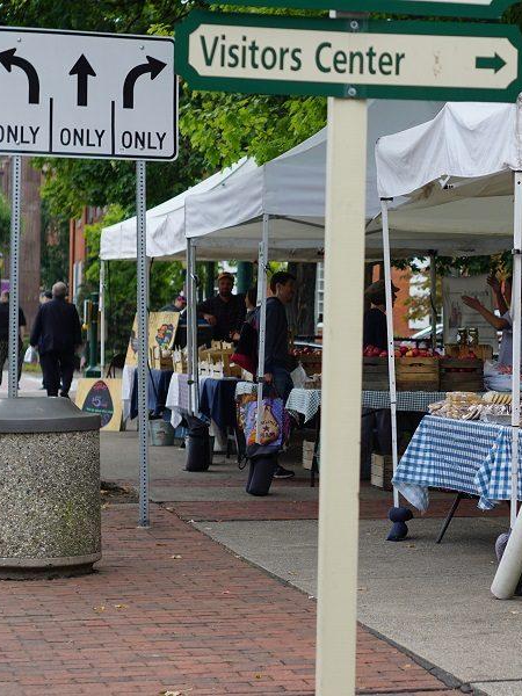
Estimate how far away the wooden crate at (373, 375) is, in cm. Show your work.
Endpoints: (375, 356), (375, 390)
Actual size: about 31.2 cm
Apparent size = 390 - 356 = 34 px
Focal length: about 1430 px
Distance = focal length * actual size / apparent size = 1430 * 31.2 / 34 = 1312.2 cm
